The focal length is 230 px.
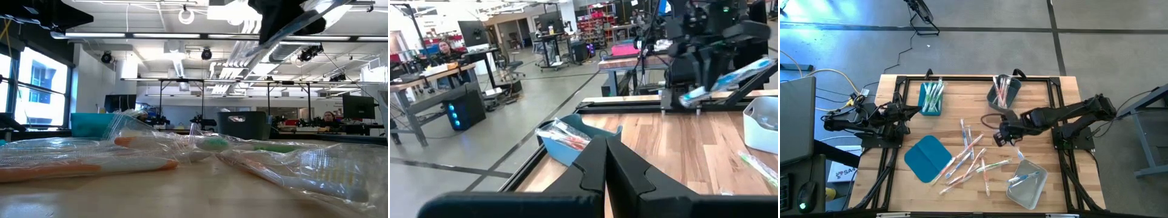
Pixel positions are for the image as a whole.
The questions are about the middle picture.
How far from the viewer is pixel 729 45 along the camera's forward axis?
1.208ft

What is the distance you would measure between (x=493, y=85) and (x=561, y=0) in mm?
2615

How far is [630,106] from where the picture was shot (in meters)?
0.846

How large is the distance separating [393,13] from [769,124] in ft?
18.358

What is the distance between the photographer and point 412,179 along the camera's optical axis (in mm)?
2307

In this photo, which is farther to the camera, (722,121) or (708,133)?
(722,121)

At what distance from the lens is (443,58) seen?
3571 mm

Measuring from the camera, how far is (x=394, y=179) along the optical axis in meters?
2.345

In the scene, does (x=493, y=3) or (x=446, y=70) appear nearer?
(x=446, y=70)

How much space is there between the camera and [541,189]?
0.504 metres

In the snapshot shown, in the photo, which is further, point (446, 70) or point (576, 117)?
point (446, 70)

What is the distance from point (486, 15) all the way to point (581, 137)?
5.572 m

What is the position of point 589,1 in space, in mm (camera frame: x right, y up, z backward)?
(134, 2542, -5375)

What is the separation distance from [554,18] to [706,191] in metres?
5.649

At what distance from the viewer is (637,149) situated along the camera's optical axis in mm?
590

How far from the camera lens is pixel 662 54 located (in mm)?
1702

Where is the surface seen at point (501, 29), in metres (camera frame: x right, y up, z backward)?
(-2.014, 1.946, -5.518)
